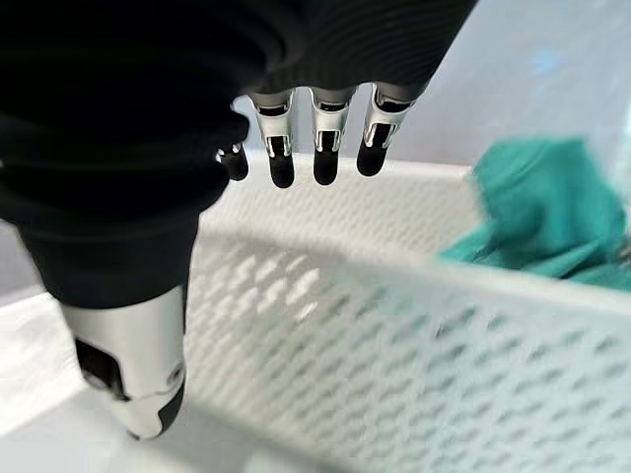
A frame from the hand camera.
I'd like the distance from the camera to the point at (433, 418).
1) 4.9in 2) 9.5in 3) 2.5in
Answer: 1
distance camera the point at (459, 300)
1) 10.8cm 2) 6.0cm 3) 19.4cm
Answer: 1
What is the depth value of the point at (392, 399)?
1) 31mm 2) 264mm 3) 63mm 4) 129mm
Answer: 4
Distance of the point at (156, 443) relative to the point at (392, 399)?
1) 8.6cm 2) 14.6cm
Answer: 2
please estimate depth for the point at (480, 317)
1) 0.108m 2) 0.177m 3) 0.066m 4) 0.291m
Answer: 1
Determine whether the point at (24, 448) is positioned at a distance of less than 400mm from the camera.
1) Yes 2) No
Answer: 1
